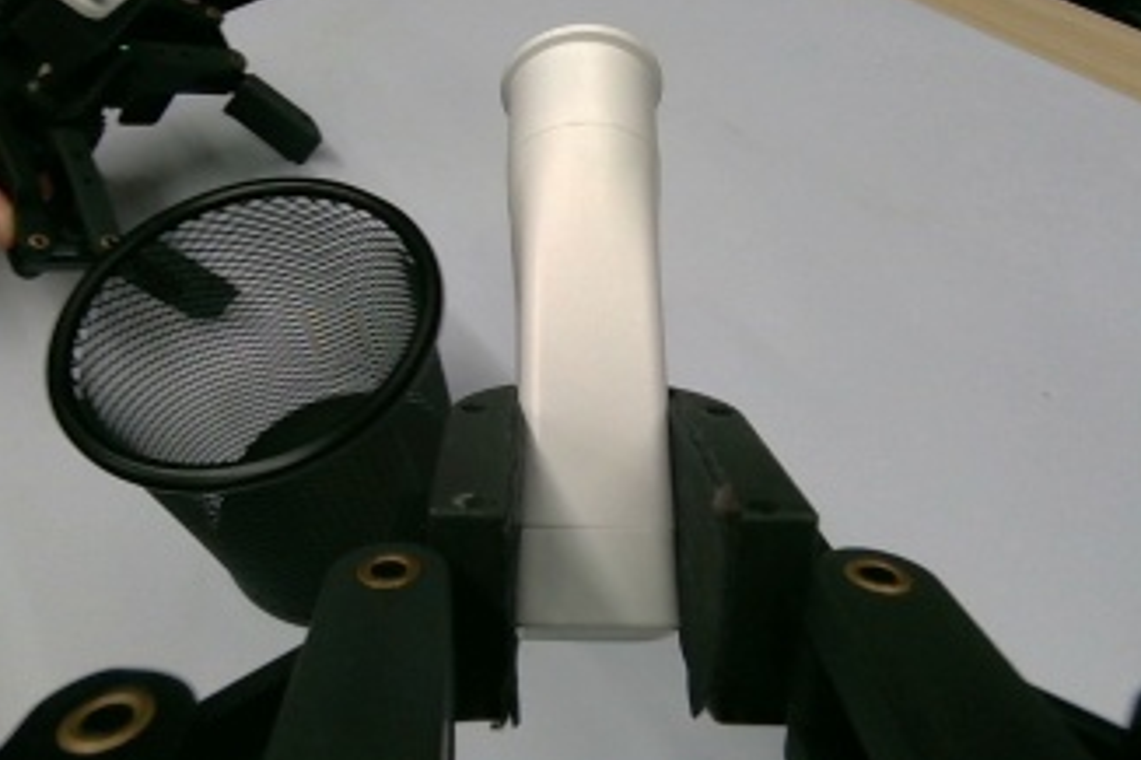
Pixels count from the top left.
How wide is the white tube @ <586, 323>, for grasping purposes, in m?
0.020 metres or so.
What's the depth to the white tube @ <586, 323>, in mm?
Depth: 107 millimetres.
